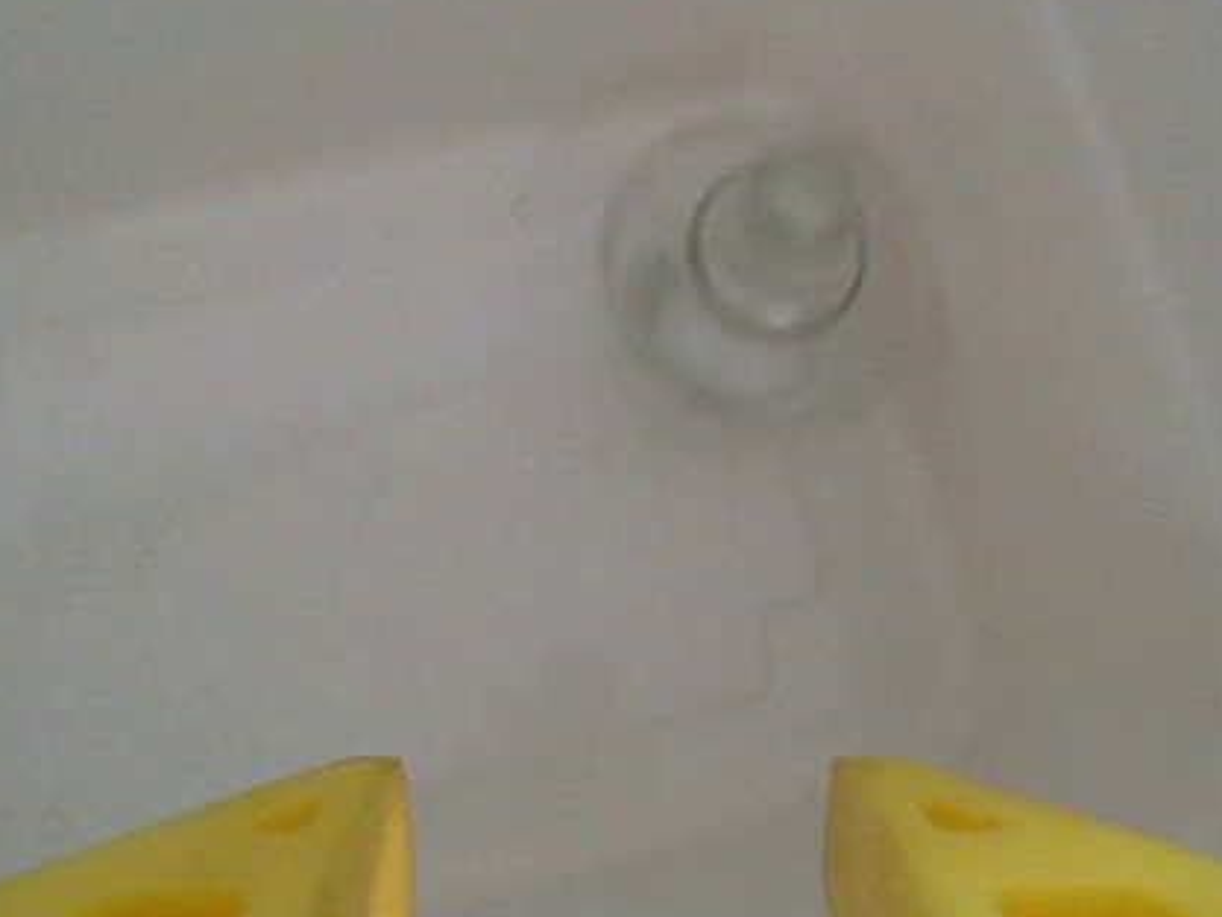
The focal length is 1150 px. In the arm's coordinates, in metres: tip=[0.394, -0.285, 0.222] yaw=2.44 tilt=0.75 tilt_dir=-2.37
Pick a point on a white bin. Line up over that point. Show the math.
White bin: pixel (189, 57)
Going straight down, the gripper lands at: (546, 761)
Offset right in the image ≈ -0.080 m
Offset up in the image ≈ 0.147 m
Image right, in the arm's axes = (cos(yaw), sin(yaw)) = (cos(2.44), sin(2.44)) = (-0.764, 0.645)
Image up, in the arm's axes = (-sin(yaw), cos(yaw)) = (-0.645, -0.764)
Move = offset right × image right + offset up × image up = -0.080 × (-0.764, 0.645) + 0.147 × (-0.645, -0.764) = (-0.034, -0.164) m
New position = tip + move = (0.394, -0.285) + (-0.034, -0.164) = (0.360, -0.449) m
Distance to move = √((-0.034)² + (-0.164)²) = 0.167 m
Lined up before moving (within 0.02 m)? 0.167 ≥ 0.02, so no
